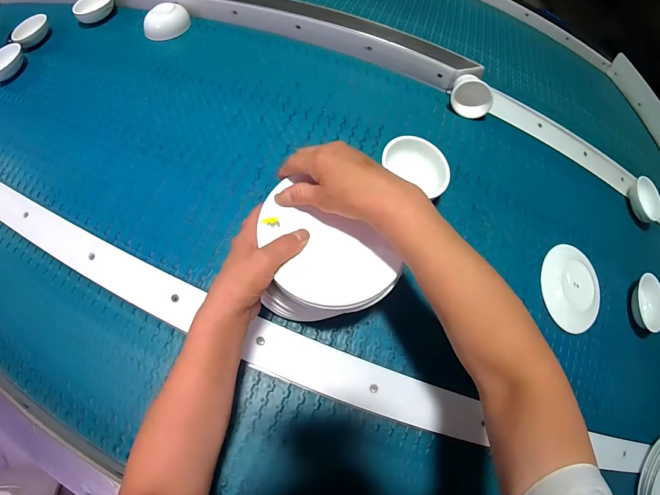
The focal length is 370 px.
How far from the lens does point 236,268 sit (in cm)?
32.8

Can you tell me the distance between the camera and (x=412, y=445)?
408 mm

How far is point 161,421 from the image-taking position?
0.27 metres

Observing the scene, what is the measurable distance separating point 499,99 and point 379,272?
0.52m

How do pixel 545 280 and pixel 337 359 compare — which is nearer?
pixel 337 359

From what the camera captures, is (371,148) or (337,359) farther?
(371,148)

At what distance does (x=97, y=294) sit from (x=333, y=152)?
1.140 ft

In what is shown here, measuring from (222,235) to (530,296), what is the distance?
0.47 metres

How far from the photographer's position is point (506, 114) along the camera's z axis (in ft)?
2.10

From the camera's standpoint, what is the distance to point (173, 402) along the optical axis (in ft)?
0.90

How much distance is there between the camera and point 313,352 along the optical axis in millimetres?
435

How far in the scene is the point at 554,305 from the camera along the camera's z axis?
506mm

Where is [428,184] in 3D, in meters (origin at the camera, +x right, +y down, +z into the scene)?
(0.135, -0.083, 0.488)

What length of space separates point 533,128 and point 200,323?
2.279 ft

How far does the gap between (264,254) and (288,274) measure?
0.113 ft

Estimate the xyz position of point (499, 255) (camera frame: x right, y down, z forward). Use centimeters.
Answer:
(25.8, 1.4, 52.1)

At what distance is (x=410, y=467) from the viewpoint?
0.40 metres

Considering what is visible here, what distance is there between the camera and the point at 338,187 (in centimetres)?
33.0

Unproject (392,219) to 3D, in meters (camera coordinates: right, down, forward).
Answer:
(0.053, -0.023, 0.311)

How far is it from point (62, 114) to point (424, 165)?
2.036ft
